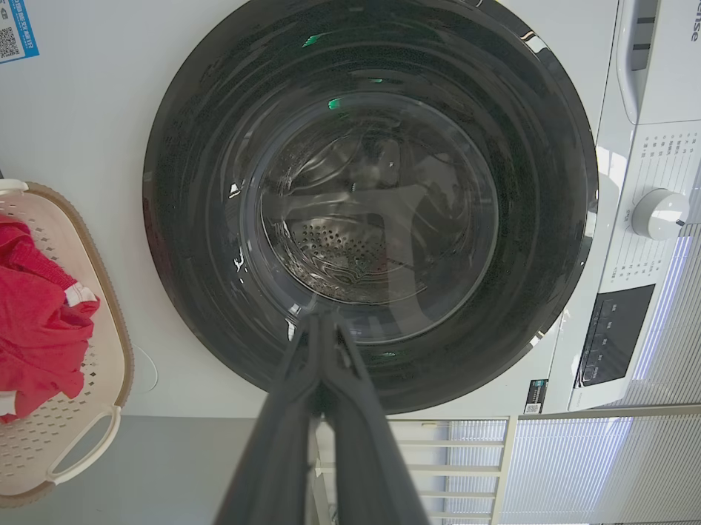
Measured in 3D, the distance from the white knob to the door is 11.2 inches.
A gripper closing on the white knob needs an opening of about 1.9 inches.
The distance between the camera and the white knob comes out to 13.3 inches.
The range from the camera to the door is 16.1 inches.
